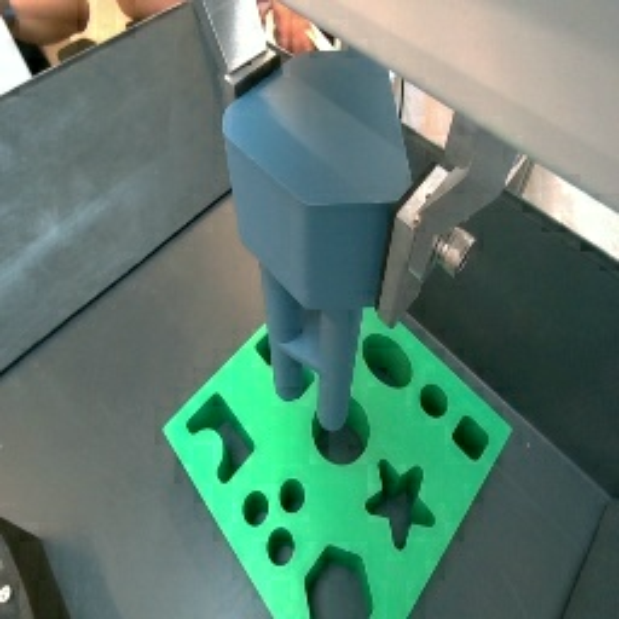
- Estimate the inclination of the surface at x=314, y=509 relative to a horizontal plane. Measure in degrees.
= 0
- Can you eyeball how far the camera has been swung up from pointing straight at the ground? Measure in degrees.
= 37
